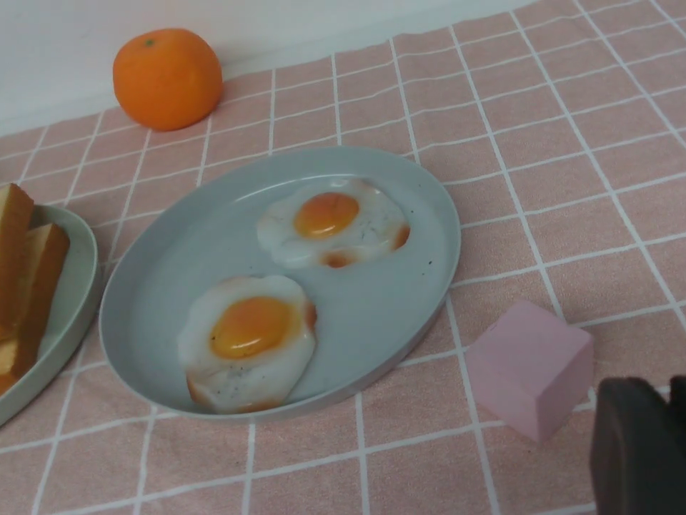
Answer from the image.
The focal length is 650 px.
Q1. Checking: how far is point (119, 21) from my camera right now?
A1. 51.4 cm.

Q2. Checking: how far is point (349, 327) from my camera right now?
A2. 30.1 cm.

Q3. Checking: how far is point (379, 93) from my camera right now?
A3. 44.5 cm.

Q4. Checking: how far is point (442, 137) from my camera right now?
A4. 39.0 cm.

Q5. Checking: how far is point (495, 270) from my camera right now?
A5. 30.3 cm.

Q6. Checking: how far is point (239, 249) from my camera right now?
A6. 36.1 cm.

